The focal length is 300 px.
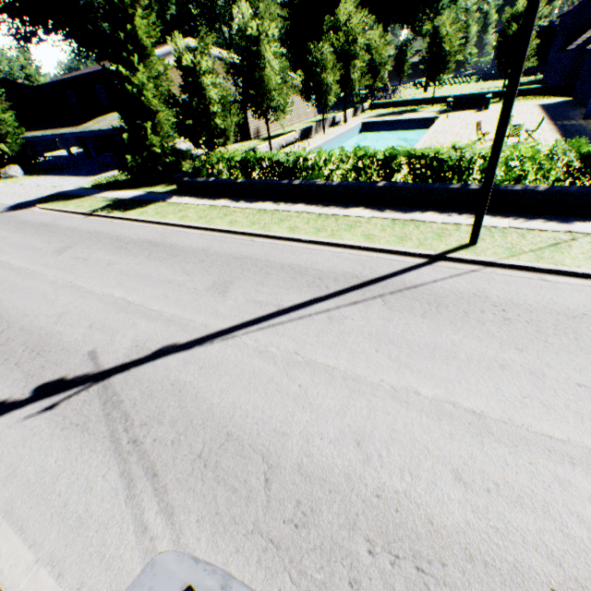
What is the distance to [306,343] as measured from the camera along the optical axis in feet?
19.2

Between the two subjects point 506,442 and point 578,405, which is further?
point 578,405

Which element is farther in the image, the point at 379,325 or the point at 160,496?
the point at 379,325

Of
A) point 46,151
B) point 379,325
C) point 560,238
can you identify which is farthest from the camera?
point 46,151

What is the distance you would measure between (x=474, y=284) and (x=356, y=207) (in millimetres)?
5682

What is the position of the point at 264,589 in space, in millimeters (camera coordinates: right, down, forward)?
(-322, 3064, 3078)

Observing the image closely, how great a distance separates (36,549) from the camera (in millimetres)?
3611

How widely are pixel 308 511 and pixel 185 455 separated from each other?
194 centimetres

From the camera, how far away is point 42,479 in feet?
14.1

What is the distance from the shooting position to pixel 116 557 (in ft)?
11.3

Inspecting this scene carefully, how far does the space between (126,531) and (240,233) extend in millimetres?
8703

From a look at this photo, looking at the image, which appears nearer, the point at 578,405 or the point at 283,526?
the point at 283,526

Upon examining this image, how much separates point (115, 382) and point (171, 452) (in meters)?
2.11

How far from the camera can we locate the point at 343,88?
92.1ft

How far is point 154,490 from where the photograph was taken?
3.99 metres

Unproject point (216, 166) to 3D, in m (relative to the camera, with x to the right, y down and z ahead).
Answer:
(-3.89, -6.35, 14.56)

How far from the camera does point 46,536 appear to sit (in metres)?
3.72

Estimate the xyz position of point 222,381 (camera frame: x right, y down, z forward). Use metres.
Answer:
(-1.33, 1.56, 5.34)

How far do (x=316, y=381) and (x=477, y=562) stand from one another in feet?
9.35

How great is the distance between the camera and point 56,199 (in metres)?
18.1

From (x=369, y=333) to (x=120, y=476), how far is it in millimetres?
4663

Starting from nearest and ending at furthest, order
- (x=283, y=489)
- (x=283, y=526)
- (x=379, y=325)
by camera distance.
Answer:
(x=283, y=526)
(x=283, y=489)
(x=379, y=325)

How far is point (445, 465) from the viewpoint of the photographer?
380 cm
